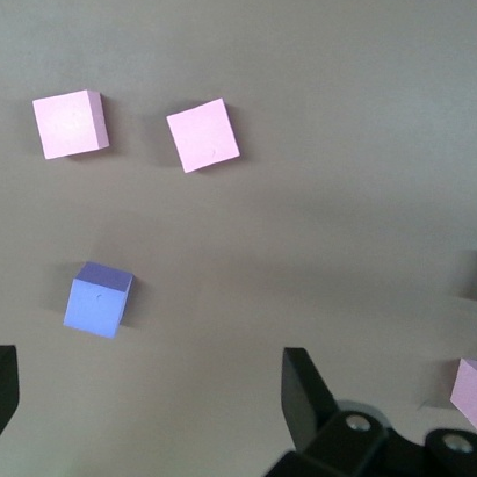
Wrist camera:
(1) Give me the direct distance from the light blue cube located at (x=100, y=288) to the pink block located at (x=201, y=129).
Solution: 20.9 cm
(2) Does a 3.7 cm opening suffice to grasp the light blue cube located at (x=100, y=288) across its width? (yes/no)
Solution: no
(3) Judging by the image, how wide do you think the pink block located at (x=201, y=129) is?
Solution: 5.9 cm
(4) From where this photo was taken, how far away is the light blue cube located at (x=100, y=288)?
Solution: 50.6 cm
